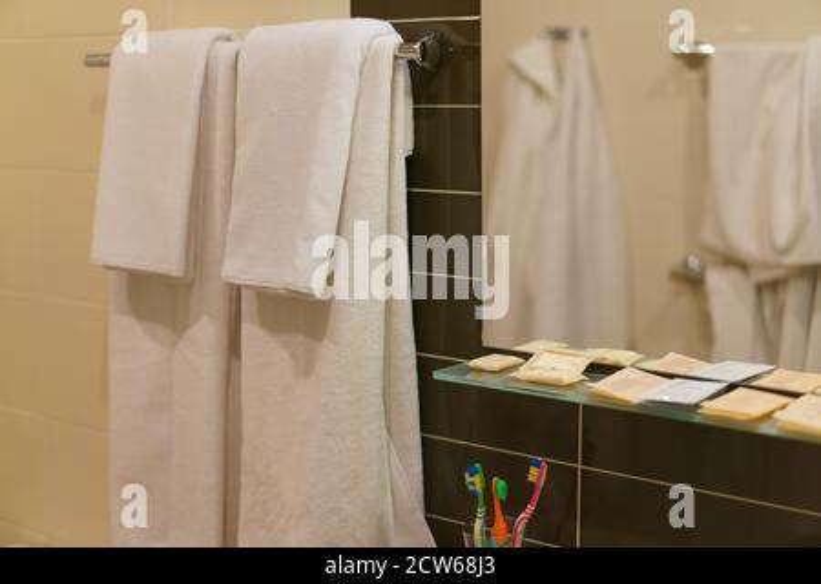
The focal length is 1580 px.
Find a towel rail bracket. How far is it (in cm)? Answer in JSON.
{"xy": [405, 52], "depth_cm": 220.3}
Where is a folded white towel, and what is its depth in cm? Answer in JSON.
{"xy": [179, 356], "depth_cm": 240.0}
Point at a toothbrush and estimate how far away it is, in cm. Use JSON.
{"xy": [531, 506], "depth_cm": 223.4}
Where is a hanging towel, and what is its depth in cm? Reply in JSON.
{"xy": [334, 354], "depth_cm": 222.8}
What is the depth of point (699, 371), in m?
2.107
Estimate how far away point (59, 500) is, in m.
2.797
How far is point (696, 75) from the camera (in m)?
2.096
